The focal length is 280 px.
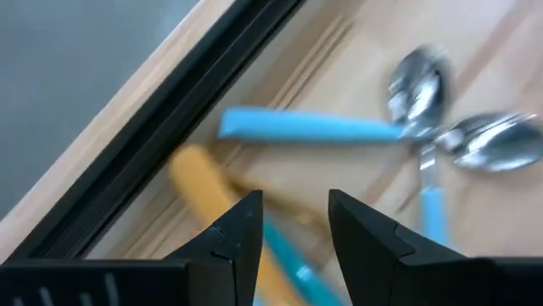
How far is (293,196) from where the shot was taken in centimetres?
13.8

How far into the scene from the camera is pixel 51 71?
0.154m

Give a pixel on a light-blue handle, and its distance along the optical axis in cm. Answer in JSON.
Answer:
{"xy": [292, 260], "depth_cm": 12.9}

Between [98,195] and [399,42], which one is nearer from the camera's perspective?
[98,195]

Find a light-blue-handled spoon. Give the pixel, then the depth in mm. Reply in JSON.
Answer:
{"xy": [314, 127], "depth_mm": 132}

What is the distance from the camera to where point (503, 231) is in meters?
0.135

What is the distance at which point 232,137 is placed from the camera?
13.2 centimetres

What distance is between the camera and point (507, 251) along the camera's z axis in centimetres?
13.4

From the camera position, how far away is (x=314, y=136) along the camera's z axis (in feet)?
0.435

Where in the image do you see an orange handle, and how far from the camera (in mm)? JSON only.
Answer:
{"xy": [202, 178], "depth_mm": 127}

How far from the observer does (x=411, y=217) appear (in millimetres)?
134

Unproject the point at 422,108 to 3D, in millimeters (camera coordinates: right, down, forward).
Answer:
(73, -23, 134)

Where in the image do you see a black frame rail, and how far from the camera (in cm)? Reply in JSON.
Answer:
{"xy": [170, 127], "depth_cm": 12.5}

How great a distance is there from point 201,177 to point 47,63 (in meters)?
0.117

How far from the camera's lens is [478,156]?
0.135 m

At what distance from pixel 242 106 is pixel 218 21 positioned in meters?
0.041

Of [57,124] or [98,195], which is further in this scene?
[57,124]

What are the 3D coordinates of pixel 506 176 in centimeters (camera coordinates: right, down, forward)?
(11.8, 1.1, 13.7)

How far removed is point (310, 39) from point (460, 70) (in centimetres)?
8.0

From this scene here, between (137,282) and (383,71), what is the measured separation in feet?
0.475
